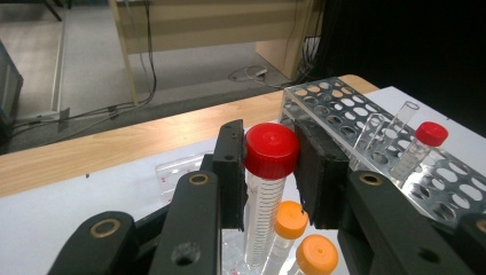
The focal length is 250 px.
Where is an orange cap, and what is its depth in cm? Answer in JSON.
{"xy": [316, 254], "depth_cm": 13.1}
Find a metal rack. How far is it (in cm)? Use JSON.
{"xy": [444, 187], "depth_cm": 23.9}
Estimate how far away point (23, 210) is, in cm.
26.4
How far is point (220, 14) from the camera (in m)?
1.405
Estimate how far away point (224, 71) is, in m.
2.021
